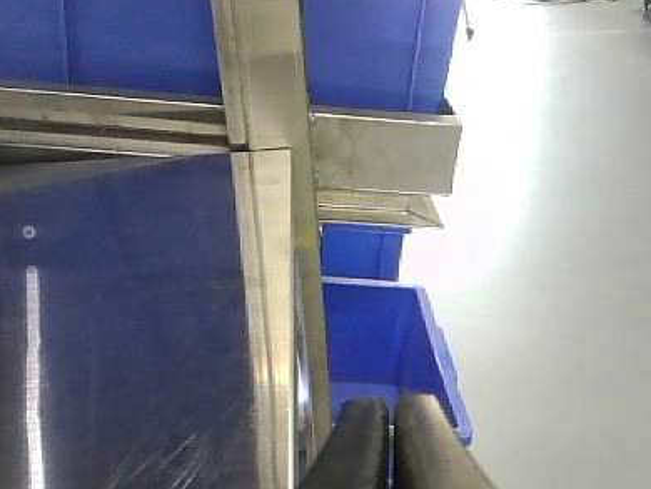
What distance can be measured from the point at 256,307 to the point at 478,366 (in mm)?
1318

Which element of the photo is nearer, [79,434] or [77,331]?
[79,434]

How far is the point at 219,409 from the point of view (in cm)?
37.0

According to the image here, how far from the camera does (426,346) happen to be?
1171 mm

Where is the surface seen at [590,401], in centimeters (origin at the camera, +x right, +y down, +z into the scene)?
(51.4, 30.6, 157.7)

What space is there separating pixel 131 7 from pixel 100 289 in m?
0.326

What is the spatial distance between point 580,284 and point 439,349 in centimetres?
95.4

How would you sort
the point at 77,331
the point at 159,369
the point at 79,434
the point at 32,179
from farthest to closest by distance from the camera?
the point at 32,179 > the point at 77,331 > the point at 159,369 > the point at 79,434

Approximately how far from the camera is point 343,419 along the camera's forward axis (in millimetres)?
106

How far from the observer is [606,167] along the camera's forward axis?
8.535 ft

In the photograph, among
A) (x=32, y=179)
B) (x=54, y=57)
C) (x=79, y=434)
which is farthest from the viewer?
(x=54, y=57)

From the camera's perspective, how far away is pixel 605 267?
2031mm

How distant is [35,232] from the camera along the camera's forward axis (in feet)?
1.766

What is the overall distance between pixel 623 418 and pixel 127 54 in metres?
1.190

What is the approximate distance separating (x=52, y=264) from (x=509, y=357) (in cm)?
135.8

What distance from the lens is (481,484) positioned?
9.0 centimetres

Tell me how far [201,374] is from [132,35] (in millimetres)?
414

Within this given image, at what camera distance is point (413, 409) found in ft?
0.366

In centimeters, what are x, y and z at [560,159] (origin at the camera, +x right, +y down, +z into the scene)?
(77.4, -28.2, 268.9)

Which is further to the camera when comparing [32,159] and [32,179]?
[32,159]

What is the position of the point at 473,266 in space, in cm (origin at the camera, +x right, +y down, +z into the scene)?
(37.4, 5.5, 207.3)

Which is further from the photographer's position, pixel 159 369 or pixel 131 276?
pixel 131 276

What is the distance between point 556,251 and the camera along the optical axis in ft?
6.966
